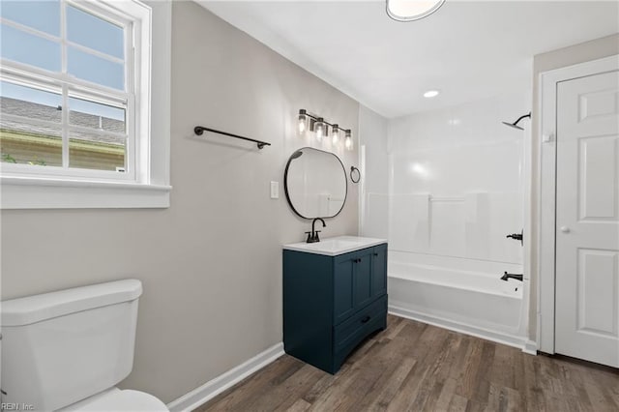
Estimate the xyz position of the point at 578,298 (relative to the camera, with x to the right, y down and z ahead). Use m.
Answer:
(1.92, 0.66, 2.07)

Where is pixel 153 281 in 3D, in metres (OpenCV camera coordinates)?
(-0.79, 0.39, 1.47)

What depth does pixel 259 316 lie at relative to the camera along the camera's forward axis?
2021 mm

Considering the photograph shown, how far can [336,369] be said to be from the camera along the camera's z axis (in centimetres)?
195

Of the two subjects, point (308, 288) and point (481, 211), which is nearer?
point (308, 288)

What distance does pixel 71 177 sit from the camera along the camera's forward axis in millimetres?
1253

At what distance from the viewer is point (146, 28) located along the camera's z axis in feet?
4.76

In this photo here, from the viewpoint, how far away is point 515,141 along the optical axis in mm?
2992

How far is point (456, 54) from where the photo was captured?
2184 millimetres

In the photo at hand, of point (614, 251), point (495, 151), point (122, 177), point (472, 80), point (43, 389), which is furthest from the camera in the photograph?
point (495, 151)

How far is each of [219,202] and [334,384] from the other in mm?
1352

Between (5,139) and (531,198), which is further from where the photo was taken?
(531,198)

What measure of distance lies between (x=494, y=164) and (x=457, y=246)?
0.97 meters

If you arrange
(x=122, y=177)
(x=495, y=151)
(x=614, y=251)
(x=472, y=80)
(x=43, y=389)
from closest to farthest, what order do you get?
(x=43, y=389), (x=122, y=177), (x=614, y=251), (x=472, y=80), (x=495, y=151)

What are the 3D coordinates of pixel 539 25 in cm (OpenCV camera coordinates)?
(146, -115, 184)

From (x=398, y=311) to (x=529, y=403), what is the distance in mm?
1371

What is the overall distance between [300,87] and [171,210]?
145cm

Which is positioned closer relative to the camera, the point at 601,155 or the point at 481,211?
the point at 601,155

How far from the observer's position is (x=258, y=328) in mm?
2012

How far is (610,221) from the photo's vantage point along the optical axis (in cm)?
196

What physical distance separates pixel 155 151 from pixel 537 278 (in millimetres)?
2764

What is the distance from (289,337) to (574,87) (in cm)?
274

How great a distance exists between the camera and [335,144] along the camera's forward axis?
280 centimetres
